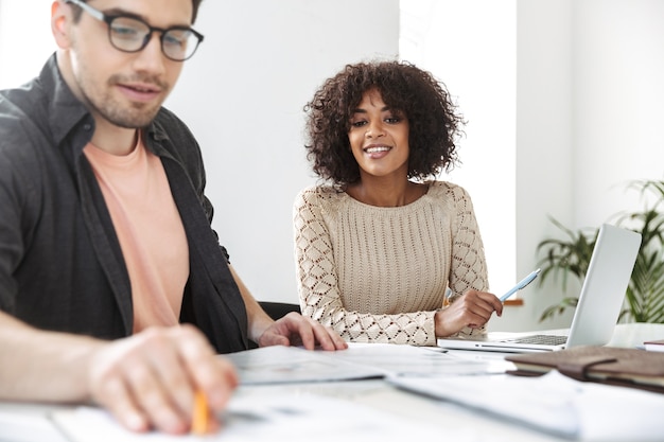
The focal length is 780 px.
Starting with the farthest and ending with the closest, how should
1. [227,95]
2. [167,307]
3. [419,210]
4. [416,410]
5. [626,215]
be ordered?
[626,215] > [227,95] > [419,210] > [167,307] > [416,410]

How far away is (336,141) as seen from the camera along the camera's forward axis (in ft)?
8.39

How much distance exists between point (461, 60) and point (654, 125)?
123cm

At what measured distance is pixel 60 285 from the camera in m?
1.22

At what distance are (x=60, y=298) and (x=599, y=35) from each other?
4.63 m

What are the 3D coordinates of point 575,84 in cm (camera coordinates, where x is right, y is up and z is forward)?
(163, 92, 519)

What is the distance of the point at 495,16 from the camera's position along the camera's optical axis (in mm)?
4809

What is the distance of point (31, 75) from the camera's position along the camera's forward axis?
254 centimetres

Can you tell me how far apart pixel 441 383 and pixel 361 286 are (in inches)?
55.9

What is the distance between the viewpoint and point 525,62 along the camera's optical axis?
4.82 metres

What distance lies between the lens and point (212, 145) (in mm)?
3004

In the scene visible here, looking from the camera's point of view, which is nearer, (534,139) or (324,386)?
(324,386)

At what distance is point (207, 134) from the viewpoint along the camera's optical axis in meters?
2.98

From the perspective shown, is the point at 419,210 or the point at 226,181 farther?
the point at 226,181

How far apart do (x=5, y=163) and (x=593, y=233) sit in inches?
173

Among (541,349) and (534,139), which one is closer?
(541,349)

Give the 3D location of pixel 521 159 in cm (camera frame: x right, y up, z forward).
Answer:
(116, 38, 475)

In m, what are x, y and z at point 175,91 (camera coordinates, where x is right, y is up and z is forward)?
(-0.58, 0.48, 2.88)

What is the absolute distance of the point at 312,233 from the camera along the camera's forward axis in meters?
2.29

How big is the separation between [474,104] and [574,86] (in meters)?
0.81

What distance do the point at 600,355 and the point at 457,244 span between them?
1383mm

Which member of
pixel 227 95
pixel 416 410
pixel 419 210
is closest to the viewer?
pixel 416 410

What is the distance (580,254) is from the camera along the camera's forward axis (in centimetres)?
476
